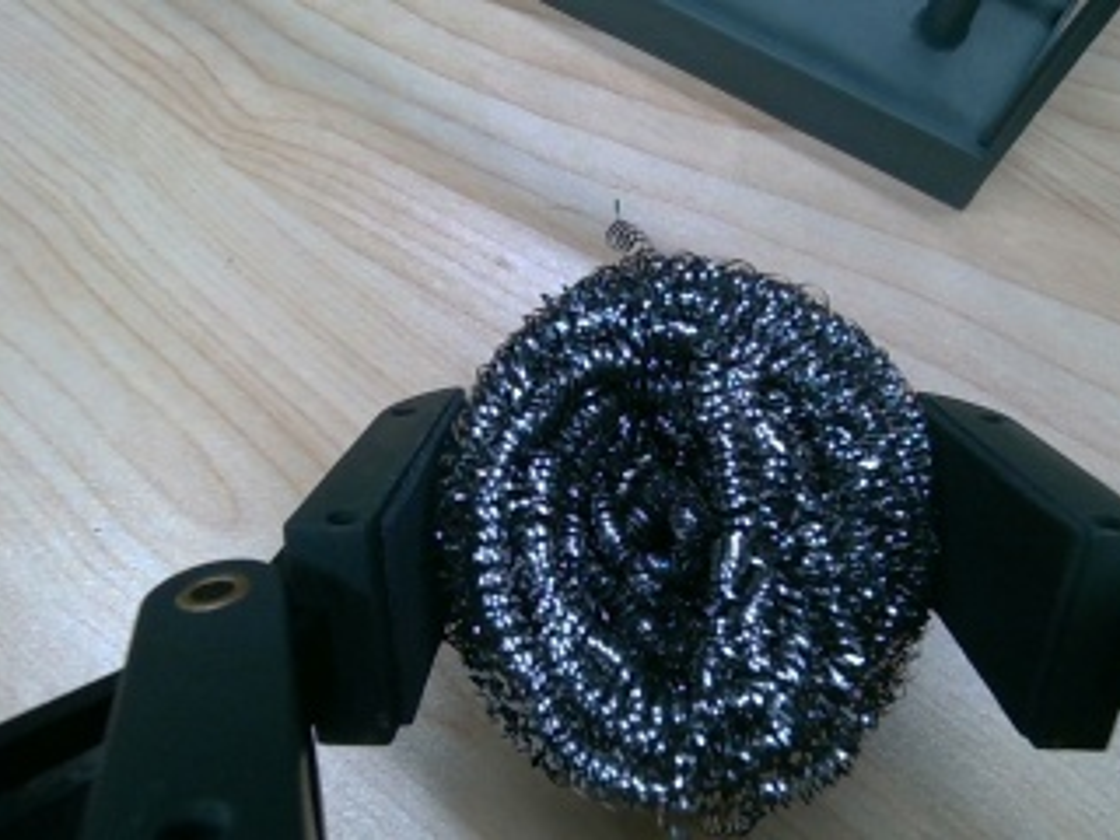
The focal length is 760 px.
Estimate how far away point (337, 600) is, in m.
0.070
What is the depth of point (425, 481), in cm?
8.1
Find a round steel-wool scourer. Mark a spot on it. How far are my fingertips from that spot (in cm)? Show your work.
Where the fingertips would meet: at (685, 464), depth ≈ 11.2 cm
Round steel-wool scourer: at (691, 533), depth ≈ 8.2 cm
Forward = object depth - fingertip depth = 8.2 - 11.2 = -3.0 cm
Right of the fingertips ≈ -0.2 cm
Down from the fingertips ≈ 0.6 cm
Distance = √(forward² + right² + down²) = √((-3.0)² + (-0.2)² + 0.6²) = 3.1 cm
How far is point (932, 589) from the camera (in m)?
0.084
